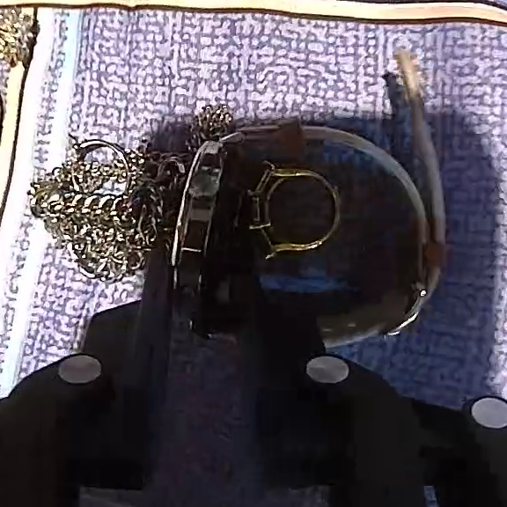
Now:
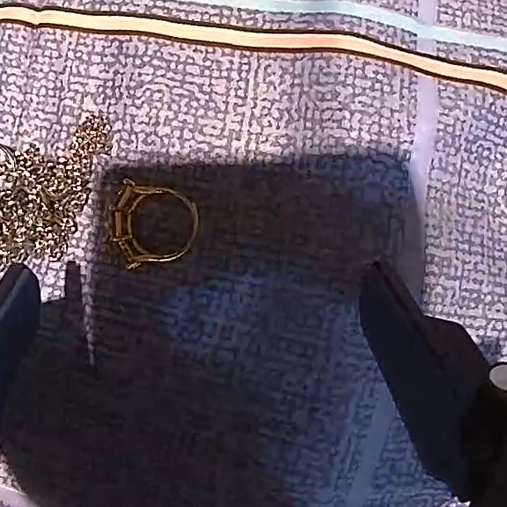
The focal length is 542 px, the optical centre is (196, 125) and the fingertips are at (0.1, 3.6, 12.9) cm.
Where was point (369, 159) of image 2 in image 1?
out of view
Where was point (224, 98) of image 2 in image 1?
[353, 76]
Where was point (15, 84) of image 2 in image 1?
[116, 74]
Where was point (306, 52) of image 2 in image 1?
[437, 22]
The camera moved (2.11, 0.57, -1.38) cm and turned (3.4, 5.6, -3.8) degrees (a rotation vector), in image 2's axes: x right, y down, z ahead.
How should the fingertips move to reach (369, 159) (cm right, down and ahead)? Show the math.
Match in image 1: out of view, so can't triangulate
Depth ≈ 14.7 cm
Right of the camera ≈ 4.9 cm
Down from the camera ≈ 1.0 cm
From the fingertips = (right, down, depth) - fingertips = (4.9, 1.0, 14.7) - (0.1, 3.6, 12.9) = (4.8, -2.6, 1.8) cm
Would the fingertips close on that exact spot? no
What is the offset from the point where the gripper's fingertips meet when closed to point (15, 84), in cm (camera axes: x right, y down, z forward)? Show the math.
Match in image 1: (116, 74)
Lens distortion: too large to triangulate
Depth ≈ 17.3 cm
Right of the camera ≈ -6.0 cm
Down from the camera ≈ -1.4 cm
From the fingertips = (right, down, depth) - fingertips = (-6.0, -1.4, 17.3) - (0.1, 3.6, 12.9) = (-6.1, -5.0, 4.4) cm
Would the fingertips close on that exact spot? no
